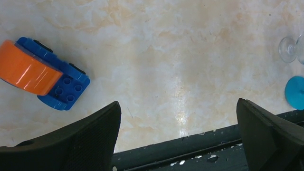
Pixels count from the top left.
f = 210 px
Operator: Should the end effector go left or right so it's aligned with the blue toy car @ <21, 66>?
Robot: left
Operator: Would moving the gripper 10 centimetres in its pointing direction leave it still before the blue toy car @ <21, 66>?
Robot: no
